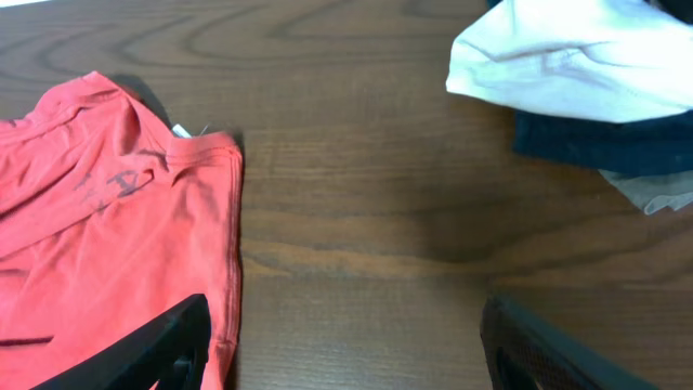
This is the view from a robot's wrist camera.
the red shirt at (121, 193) distance along gripper axis (centimeters): 21.7
the red shirt left/right of gripper: left
